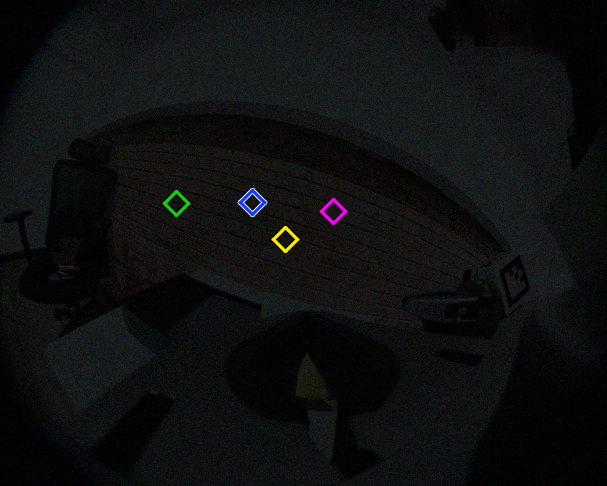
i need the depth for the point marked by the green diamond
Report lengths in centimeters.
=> 52.8 centimeters
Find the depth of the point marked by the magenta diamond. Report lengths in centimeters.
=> 55.2 centimeters
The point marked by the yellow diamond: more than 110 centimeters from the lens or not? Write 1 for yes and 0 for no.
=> 0
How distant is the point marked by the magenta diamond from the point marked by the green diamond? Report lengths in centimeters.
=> 71.5 centimeters
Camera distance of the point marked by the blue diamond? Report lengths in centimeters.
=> 54.0 centimeters
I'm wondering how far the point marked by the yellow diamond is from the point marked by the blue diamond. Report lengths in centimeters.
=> 20.0 centimeters
